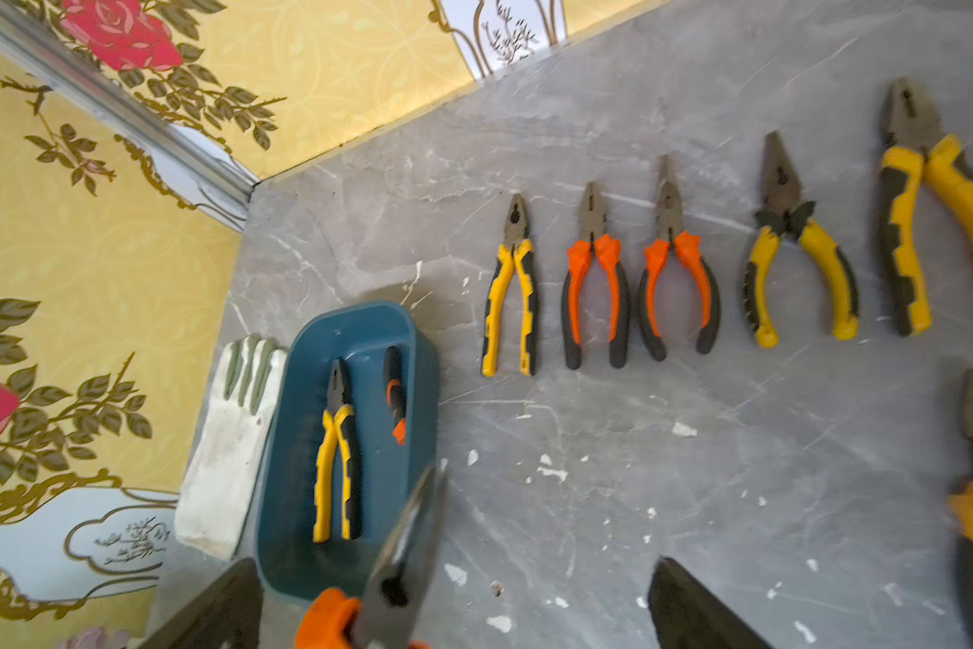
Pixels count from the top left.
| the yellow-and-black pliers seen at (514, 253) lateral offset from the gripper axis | 62mm right |
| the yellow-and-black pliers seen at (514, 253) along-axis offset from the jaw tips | 316mm |
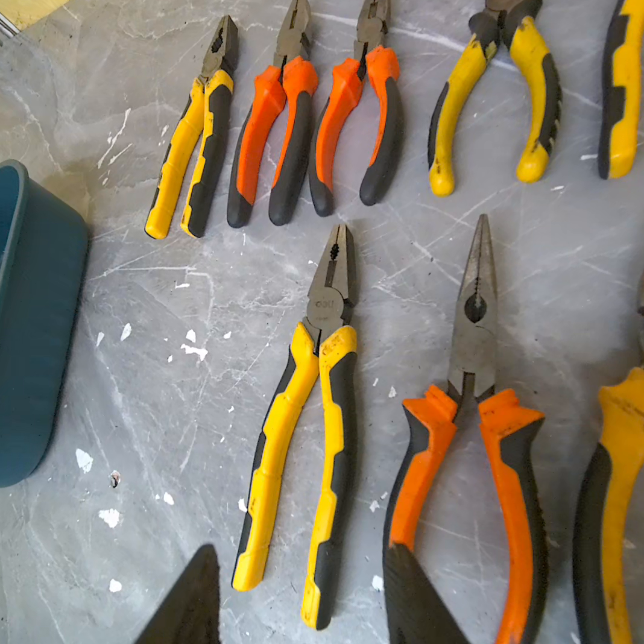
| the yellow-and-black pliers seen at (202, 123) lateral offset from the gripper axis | 73mm left |
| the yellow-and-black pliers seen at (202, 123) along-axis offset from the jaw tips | 288mm |
